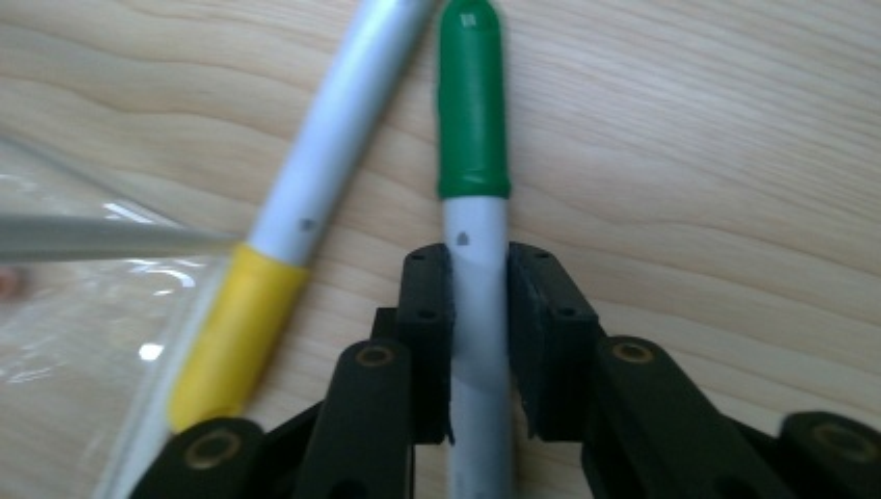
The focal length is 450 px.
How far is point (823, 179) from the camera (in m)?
0.107
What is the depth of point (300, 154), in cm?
10.9
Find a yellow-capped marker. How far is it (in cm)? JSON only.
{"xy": [233, 333], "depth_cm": 10.5}
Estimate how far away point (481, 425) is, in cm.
8.6
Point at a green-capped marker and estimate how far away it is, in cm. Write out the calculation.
Pixel: (474, 115)
Endpoints: (437, 100), (503, 99)
Apparent size = sqrt((503 - 437)^2 + (100 - 99)^2) = 66 px
Real size ≈ 1.3 cm
Depth = focal length * real size / apparent size = 450 * 1.3 / 66 = 8.9 cm
